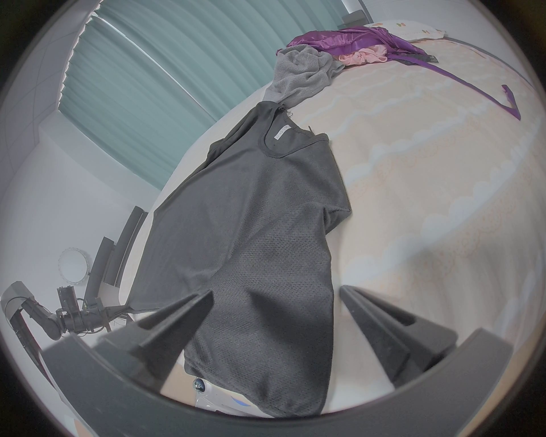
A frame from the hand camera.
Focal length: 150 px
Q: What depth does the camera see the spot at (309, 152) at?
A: 15.5 centimeters
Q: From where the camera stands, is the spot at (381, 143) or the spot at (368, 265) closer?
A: the spot at (368, 265)
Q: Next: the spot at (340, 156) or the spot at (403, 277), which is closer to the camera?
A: the spot at (403, 277)
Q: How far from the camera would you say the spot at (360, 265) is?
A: 8.2 centimeters
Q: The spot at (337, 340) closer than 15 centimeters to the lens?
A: yes
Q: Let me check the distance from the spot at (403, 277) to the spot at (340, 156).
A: 12.1 centimeters
